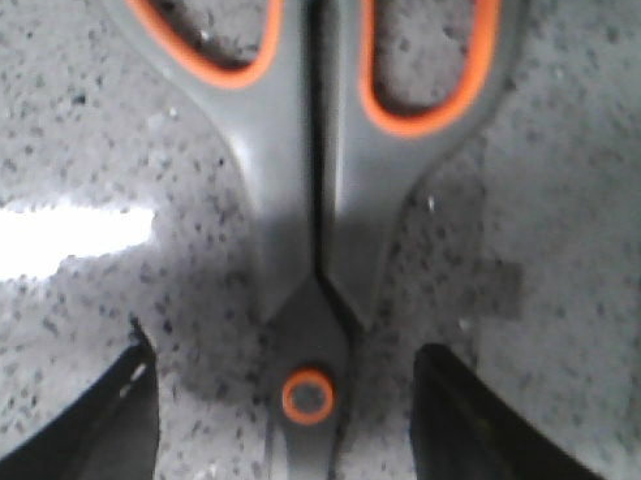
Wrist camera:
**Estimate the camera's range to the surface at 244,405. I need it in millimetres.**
139 mm.

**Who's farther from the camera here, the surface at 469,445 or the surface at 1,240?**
The surface at 1,240.

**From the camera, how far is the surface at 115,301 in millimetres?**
133 mm.

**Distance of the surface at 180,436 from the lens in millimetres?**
140 mm.

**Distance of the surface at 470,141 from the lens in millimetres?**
129 mm.

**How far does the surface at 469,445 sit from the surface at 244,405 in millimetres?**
63 mm.

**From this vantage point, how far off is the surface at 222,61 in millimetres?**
123 mm.

